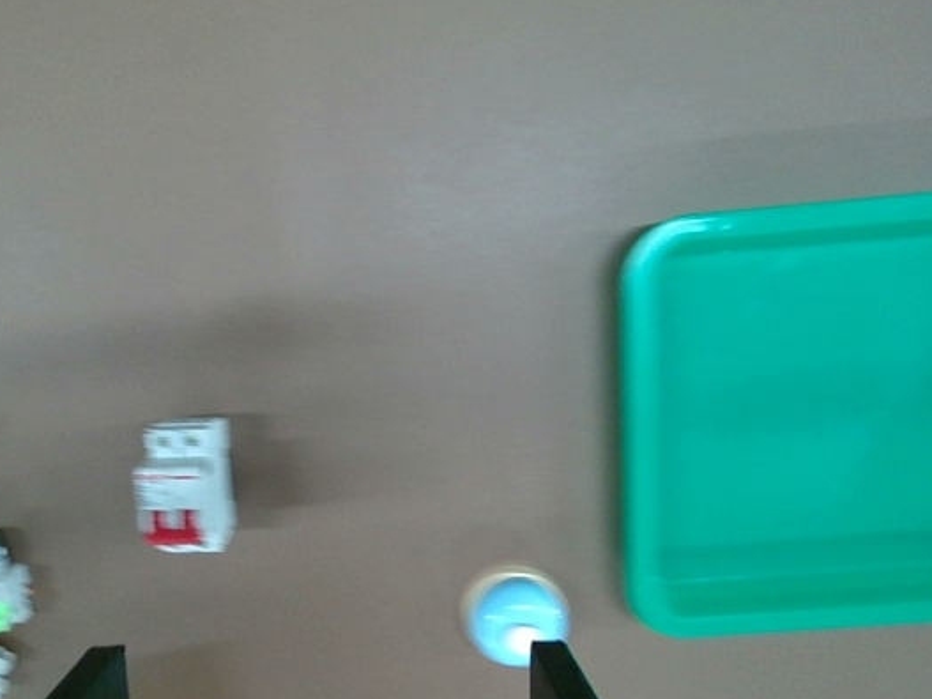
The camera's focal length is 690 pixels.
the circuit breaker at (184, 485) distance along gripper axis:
22 centimeters
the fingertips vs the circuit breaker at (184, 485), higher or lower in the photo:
Lower
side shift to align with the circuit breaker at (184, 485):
Left: 9 centimeters
